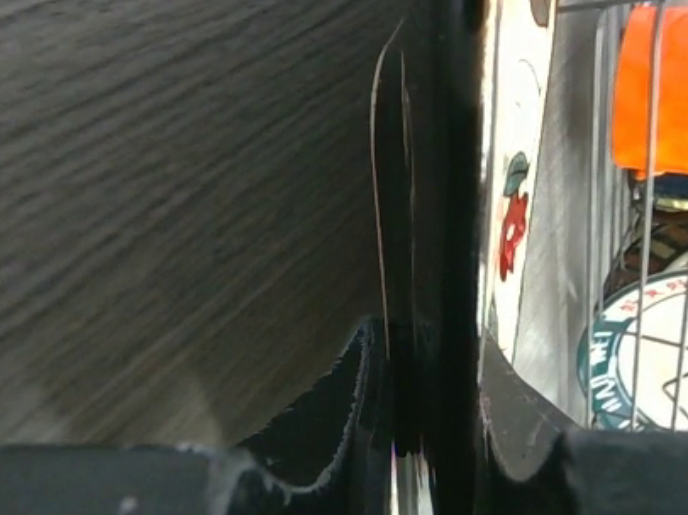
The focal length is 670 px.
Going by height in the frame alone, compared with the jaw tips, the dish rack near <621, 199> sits higher.
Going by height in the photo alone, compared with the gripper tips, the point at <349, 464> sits lower.
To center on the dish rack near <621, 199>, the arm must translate right.
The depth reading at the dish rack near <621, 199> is 52.0 cm.
